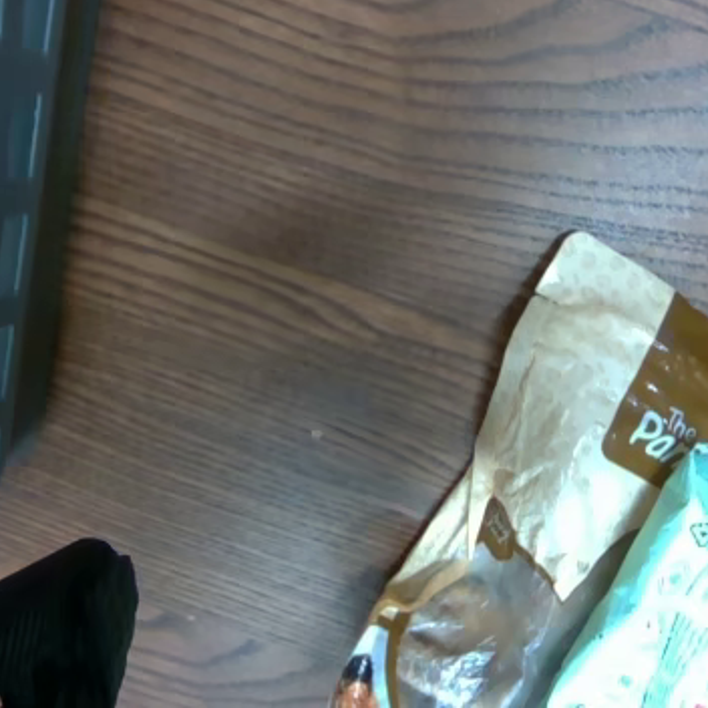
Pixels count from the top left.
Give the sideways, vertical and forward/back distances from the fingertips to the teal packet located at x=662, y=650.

Right by 76 millimetres, down by 112 millimetres and forward by 78 millimetres.

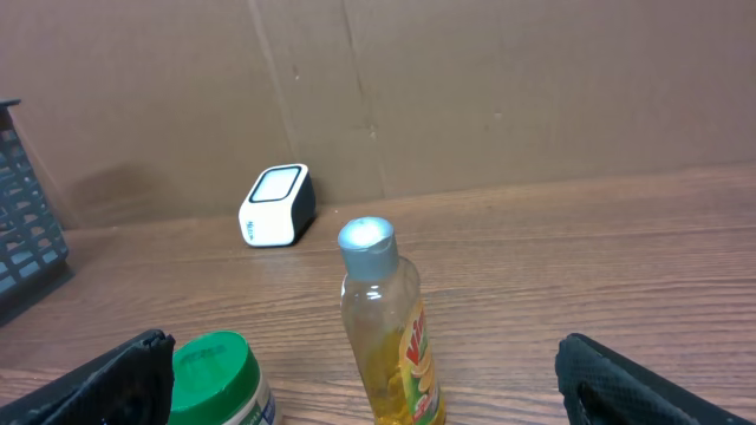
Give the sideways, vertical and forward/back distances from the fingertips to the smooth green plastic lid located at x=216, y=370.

Left by 105 millimetres, down by 129 millimetres and forward by 112 millimetres.

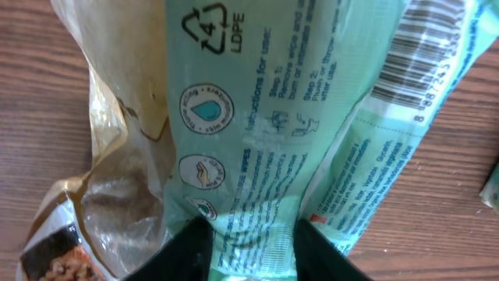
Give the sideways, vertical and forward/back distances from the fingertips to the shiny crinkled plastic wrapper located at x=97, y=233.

Left by 72 millimetres, down by 20 millimetres and forward by 17 millimetres.

